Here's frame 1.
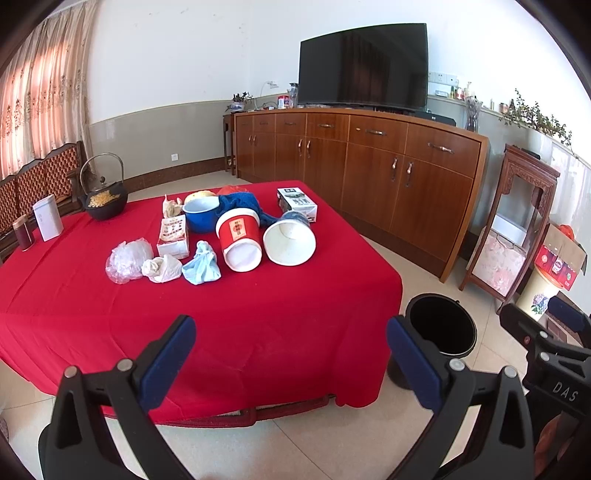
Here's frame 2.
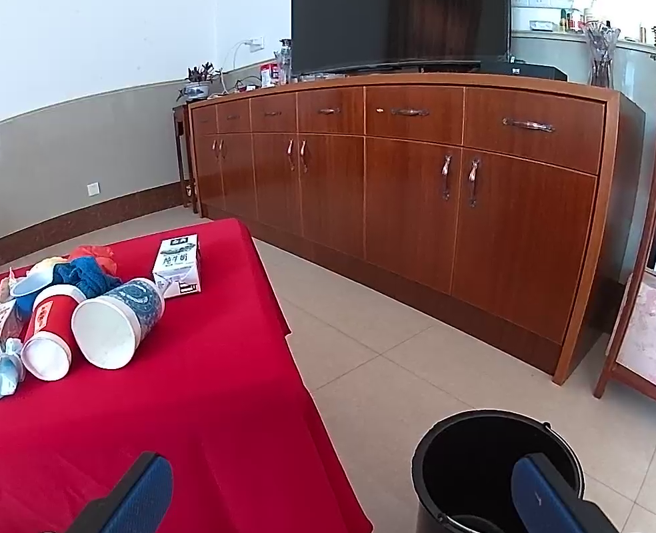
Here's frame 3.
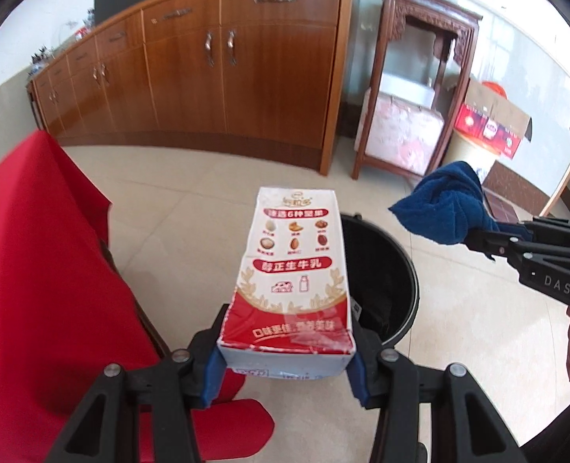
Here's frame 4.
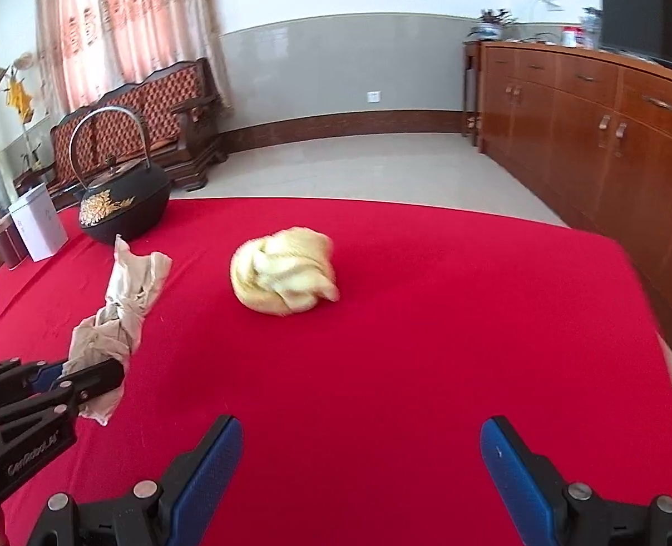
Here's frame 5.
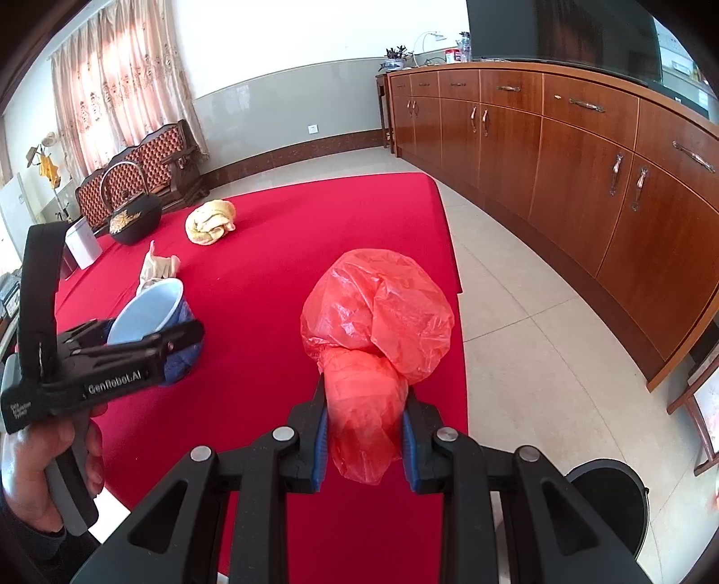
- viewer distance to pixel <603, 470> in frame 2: 667 millimetres
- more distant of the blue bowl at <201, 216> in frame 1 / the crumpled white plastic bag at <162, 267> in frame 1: the blue bowl
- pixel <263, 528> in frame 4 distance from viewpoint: 126 millimetres
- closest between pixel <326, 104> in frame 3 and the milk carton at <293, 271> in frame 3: the milk carton at <293, 271> in frame 3
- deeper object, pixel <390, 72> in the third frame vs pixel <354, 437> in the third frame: pixel <390, 72> in the third frame
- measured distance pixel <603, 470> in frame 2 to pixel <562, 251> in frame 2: 528 millimetres
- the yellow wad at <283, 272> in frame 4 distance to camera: 222 millimetres
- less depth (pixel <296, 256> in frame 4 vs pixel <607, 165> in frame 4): pixel <296, 256> in frame 4
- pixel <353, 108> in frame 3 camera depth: 1042 millimetres
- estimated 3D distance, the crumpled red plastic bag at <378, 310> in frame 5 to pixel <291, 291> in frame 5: 151 millimetres
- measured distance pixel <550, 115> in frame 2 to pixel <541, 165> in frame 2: 129 millimetres
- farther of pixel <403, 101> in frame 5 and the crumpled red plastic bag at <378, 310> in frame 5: pixel <403, 101> in frame 5
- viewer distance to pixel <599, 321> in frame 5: 681 millimetres
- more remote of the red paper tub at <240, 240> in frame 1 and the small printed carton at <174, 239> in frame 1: the small printed carton
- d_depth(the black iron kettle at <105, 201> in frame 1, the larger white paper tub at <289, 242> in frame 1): 136 millimetres
